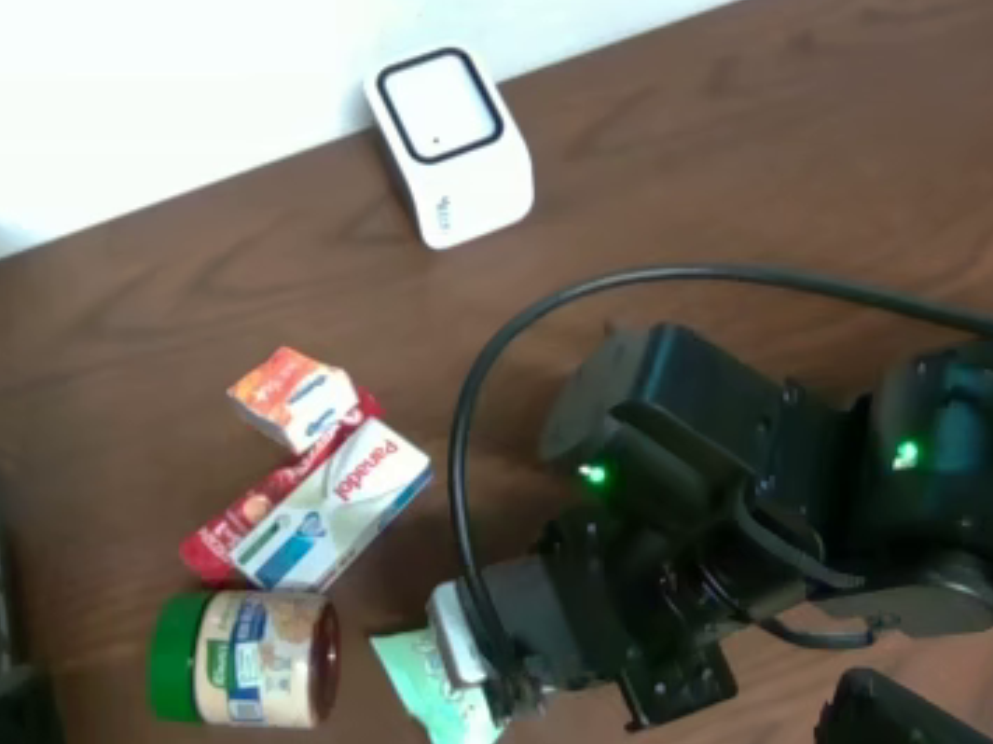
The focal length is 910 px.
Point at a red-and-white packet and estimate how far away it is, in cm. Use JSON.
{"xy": [205, 549], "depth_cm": 54.1}
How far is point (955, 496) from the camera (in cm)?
26.0
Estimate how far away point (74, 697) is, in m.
0.511
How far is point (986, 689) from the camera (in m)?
0.472
